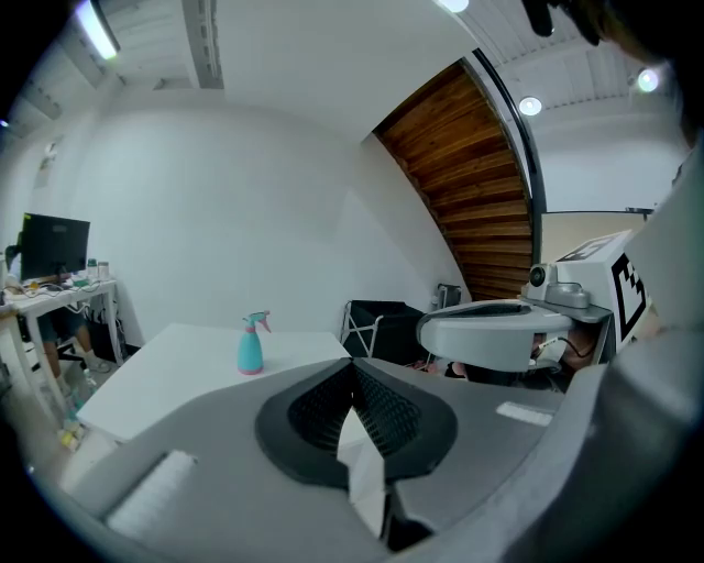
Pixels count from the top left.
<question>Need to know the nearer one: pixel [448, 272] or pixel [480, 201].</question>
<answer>Pixel [480, 201] sits closer.</answer>
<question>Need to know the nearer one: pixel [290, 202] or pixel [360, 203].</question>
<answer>Pixel [290, 202] sits closer.</answer>
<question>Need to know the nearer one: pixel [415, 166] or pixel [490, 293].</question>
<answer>Pixel [415, 166] sits closer.</answer>
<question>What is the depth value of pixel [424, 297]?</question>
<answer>220 cm from the camera.</answer>
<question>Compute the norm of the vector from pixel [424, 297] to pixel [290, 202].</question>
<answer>Roughly 200 cm in a straight line.</answer>
